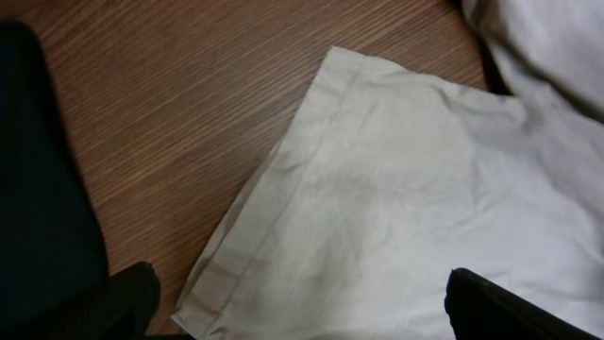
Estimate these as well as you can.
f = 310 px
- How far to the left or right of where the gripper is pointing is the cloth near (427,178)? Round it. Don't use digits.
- Right ten centimetres.
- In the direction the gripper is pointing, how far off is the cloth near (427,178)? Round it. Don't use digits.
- Fifteen centimetres.
